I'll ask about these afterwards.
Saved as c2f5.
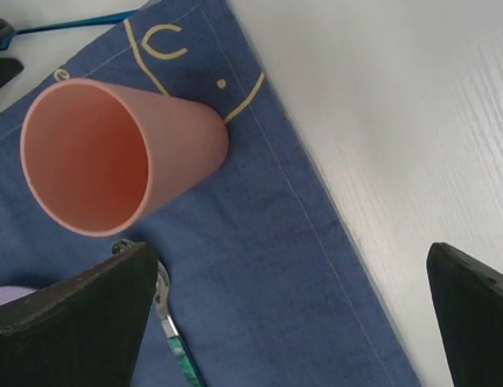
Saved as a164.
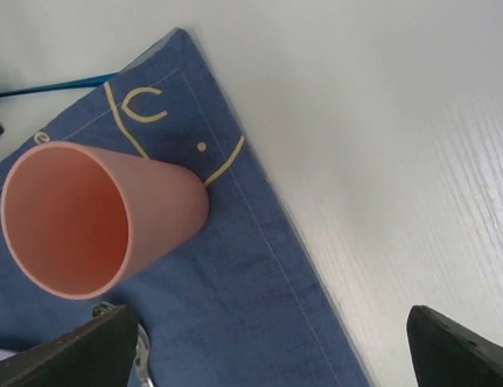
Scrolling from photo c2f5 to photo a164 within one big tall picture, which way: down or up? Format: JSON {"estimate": "up"}
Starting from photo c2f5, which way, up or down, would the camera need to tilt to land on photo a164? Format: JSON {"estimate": "up"}
